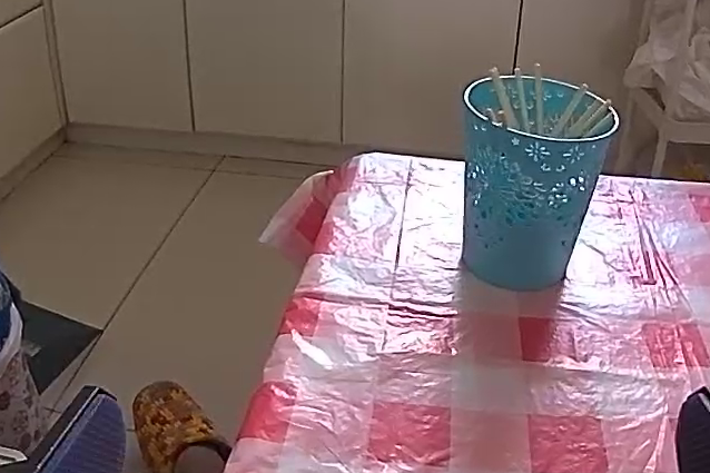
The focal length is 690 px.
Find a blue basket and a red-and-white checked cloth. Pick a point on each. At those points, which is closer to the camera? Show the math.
Blue basket: at (528, 193), depth ≈ 55.0 cm
Red-and-white checked cloth: at (454, 463), depth ≈ 43.6 cm
Depths: 43.6 < 55.0
Closer to the camera: red-and-white checked cloth
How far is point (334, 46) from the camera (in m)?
1.48
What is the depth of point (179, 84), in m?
1.57
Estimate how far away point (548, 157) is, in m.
0.53
